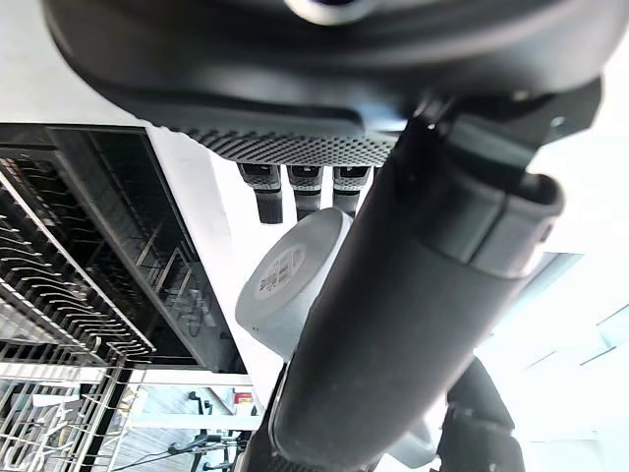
Q: What distance is the surface at x=324, y=379 from the camera at? I need it in millimeters. Roughly is fine.
A: 73 mm
Q: How far is it from the surface at x=383, y=137 over to the surface at x=140, y=242? I need it in millimeters. Roughly is fine.
A: 365 mm
Q: Calculate the distance from the surface at x=258, y=143 to the surface at x=324, y=379. I need it in millimeters. Roughly is fine.
A: 65 mm
Q: Please tell me the depth of the surface at x=142, y=214 as seen from the camera. I need it in millimeters. Roughly is fine.
A: 313 mm
Q: What's the range from the camera to the surface at x=258, y=143? I need it in millimeters. Roughly is fine.
A: 82 mm
Q: Report the depth value at the surface at x=140, y=242. I need it in millimeters. Roughly is fine.
A: 349 mm
Q: Looking at this photo, is the surface at x=50, y=184 or the surface at x=383, y=137 farther from where the picture was taken?
A: The surface at x=50, y=184
Q: Tell me how far into the scene the surface at x=289, y=141 sits, measured from the camera. I need it in millimeters. Roughly is fine.
A: 79 mm
